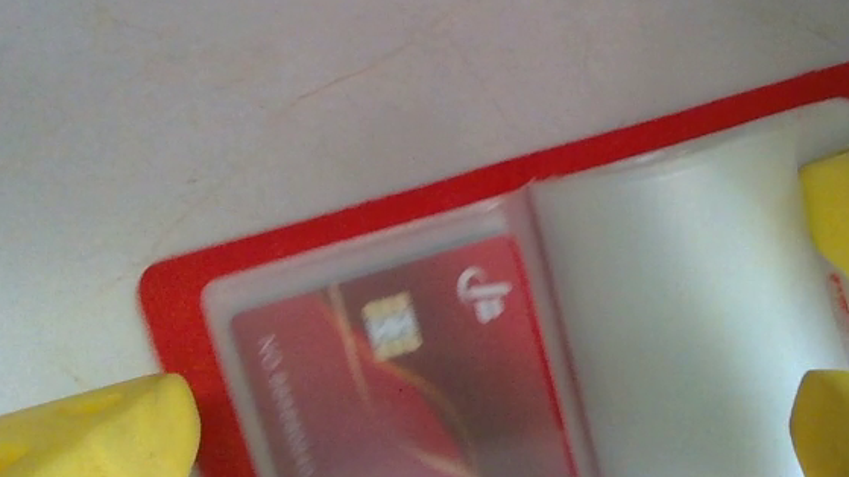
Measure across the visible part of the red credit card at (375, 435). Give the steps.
Real span ≈ 5.7 cm
Endpoints: (274, 462), (553, 388)
Span in pixels = √((553 − 274)² + (462 − 388)²) = 289 px
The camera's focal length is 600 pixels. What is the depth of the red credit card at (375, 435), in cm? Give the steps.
Distance = focal length × real span ÷ span in pixels = 600 × 5.7 ÷ 289 = 11.8 cm
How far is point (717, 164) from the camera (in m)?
0.128
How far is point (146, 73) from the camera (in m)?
0.111
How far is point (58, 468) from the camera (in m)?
0.066
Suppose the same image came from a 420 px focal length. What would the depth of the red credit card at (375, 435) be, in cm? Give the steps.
Distance = focal length × real span ÷ span in pixels = 420 × 5.7 ÷ 289 = 8.3 cm
